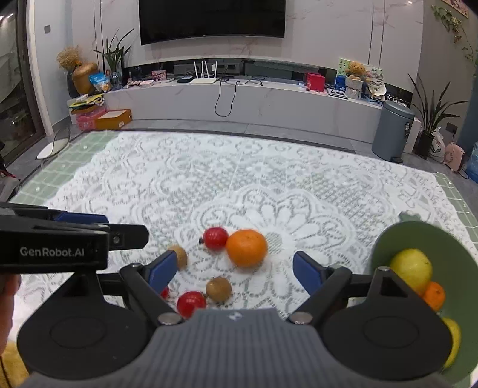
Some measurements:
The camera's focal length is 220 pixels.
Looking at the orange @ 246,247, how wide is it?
4.6 cm
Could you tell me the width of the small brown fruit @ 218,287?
2.7 cm
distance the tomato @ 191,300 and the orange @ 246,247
8.4 cm
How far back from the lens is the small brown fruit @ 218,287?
21.9 cm
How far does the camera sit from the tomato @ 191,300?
20.4 cm
